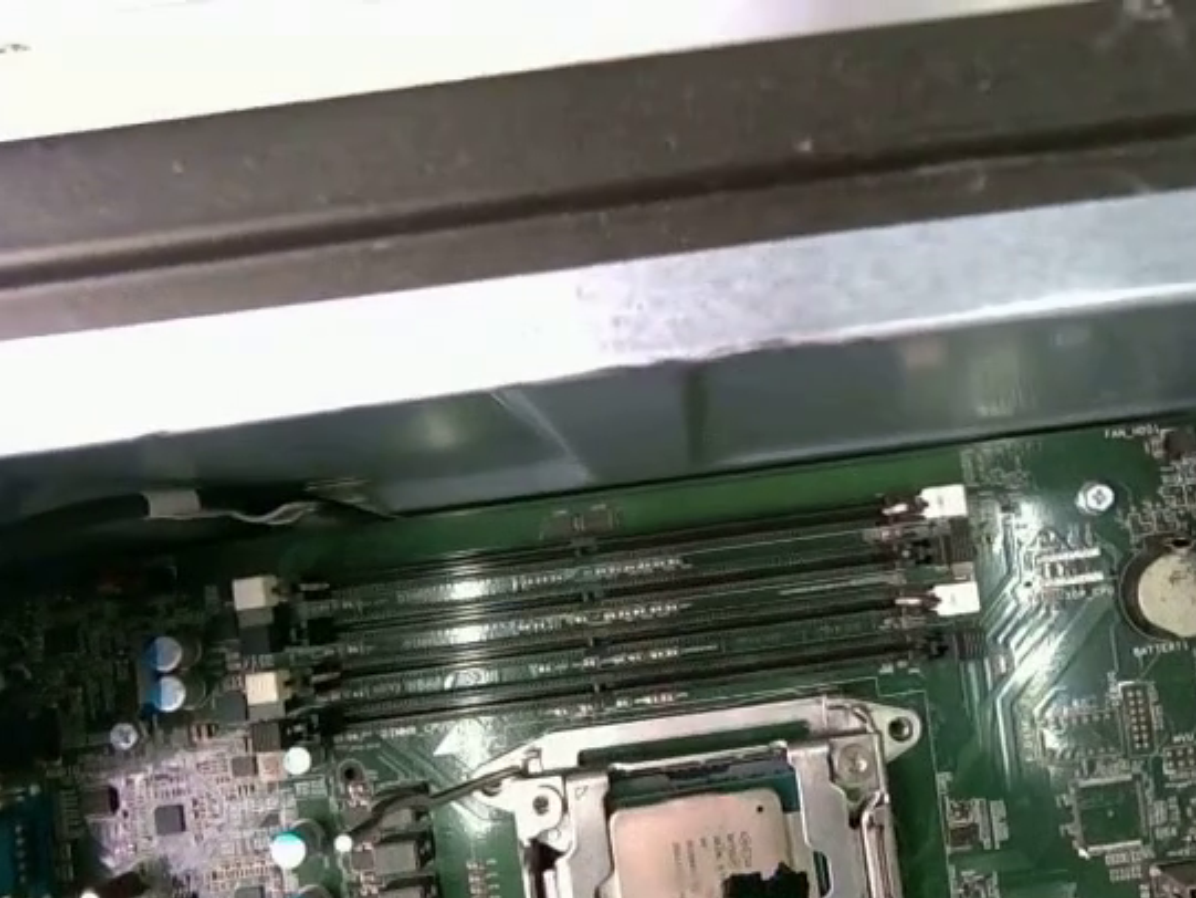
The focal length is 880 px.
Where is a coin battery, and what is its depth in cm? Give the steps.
Location: (1168, 591)
Edges: (1168, 637), (1179, 538)
Size in pixels = √((1179 − 1168)² + (637 − 538)²) = 100 px
Actual size ≈ 2.2 cm
Depth = focal length × actual size / size in pixels = 880 × 2.2 / 100 = 19.4 cm
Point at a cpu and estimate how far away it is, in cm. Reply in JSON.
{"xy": [679, 843], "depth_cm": 19.2}
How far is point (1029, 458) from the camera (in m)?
0.202
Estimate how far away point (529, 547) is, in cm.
20.0
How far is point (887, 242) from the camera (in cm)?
5.3
